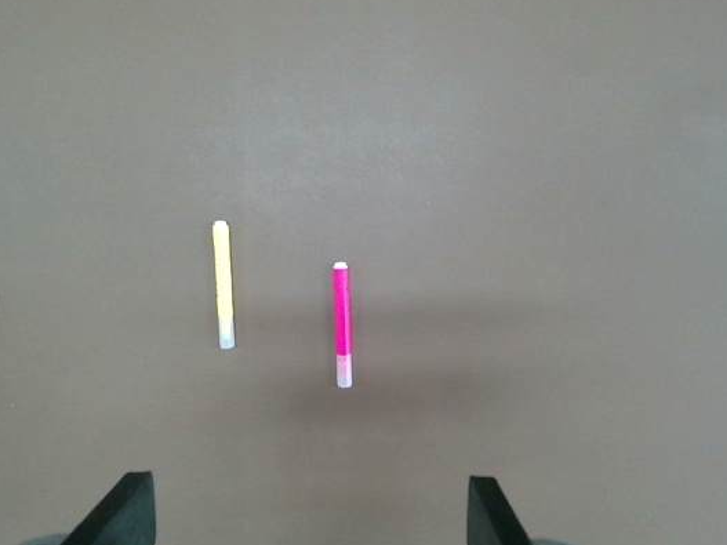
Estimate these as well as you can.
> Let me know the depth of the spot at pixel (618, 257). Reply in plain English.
22.2 in from the camera.
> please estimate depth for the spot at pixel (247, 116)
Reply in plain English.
Roughly 21.3 in from the viewpoint.
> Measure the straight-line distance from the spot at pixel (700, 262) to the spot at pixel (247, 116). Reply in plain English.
I'd say 19.5 in.
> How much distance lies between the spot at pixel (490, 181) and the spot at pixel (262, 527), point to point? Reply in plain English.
Looks like 17.7 in.
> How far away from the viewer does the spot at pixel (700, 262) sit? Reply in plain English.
The depth is 22.3 in.
